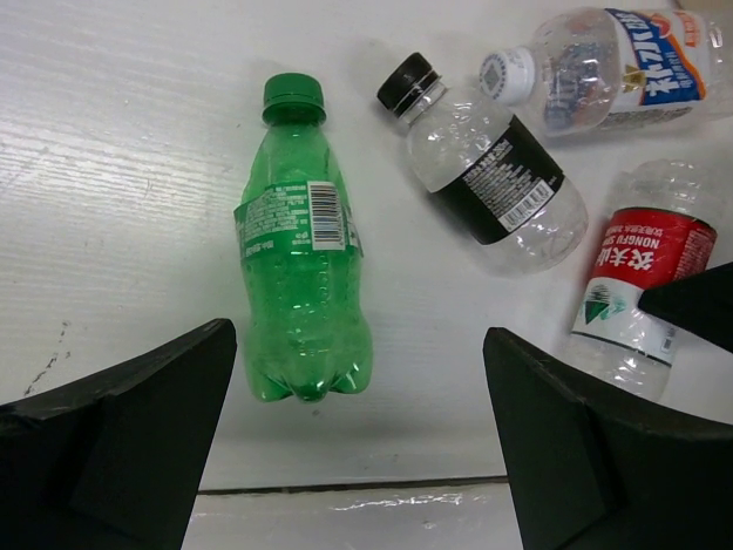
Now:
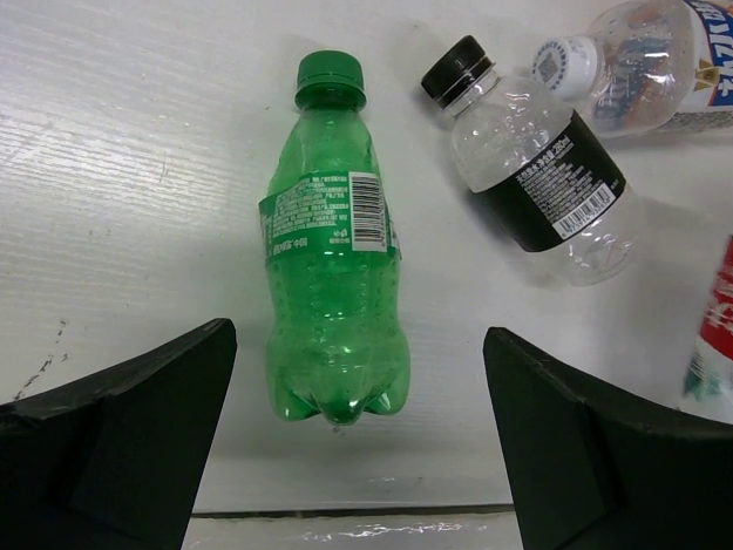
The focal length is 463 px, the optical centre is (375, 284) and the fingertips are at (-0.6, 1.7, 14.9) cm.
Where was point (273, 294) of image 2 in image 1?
[248, 292]
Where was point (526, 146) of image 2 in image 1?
[469, 150]
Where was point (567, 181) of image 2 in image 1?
[508, 179]
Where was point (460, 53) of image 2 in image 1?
[408, 69]
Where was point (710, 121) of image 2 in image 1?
[644, 118]
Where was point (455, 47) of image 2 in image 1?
[404, 64]
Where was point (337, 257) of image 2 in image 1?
[301, 256]
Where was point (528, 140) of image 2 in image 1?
[471, 144]
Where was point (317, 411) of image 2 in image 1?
[290, 392]
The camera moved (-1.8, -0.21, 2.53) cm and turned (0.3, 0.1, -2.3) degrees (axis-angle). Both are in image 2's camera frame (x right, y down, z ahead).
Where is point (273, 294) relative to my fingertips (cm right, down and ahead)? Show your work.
Match in image 1: (248, 292)
Lens distortion: small
Without the rotation = (248, 292) rotated by (-0.3, -0.1, 2.3) degrees = (247, 289)
Shift in x = 247 - 273 = -26 px
Pixels from centre = 247 - 375 = -128 px
Depth = (focal length · move right - pixels from centre · move ahead) / shift = (463 · (-1.8) - (-128) · 2.53) / (-26) = (-833.4 - (-323.84)) / (-26) = -509.56 / (-26) = 19.6 cm
Right of the camera = (x - centre x) · depth / focal length = (273 - 375) · 19.6 / 463 = -4.3 cm
Down from the camera = (y - centre y) · depth / focal length = (294 - 284) · 19.6 / 463 = 0.4 cm
From the fingertips = (right, down, depth) - fingertips = (-4.3, 0.4, 19.6) - (-0.6, 1.7, 14.9) = (-3.7, -1.3, 4.7) cm
Is that point where the fingertips would close? no
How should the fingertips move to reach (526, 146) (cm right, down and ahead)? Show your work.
Match in image 1: (469, 150)
Lens distortion: small
Without the rotation = (469, 150) rotated by (-0.3, -0.1, 2.3) degrees = (473, 157)
Shift in x = 473 - 526 = -53 px
Pixels from centre = 473 - 375 = 98 px
Depth = (focal length · move right - pixels from centre · move ahead) / shift = (463 · (-1.8) - 98 · 2.53) / (-53) = (-833.4 - 247.94) / (-53) = -1081.34 / (-53) = 20.4 cm
Right of the camera = (x - centre x) · depth / focal length = (526 - 375) · 20.4 / 463 = 6.7 cm
Down from the camera = (y - centre y) · depth / focal length = (146 - 284) · 20.4 / 463 = -6.1 cm
From the fingertips = (right, down, depth) - fingertips = (6.7, -6.1, 20.4) - (-0.6, 1.7, 14.9) = (7.3, -7.8, 5.5) cm
Is that point where the fingertips would close? no
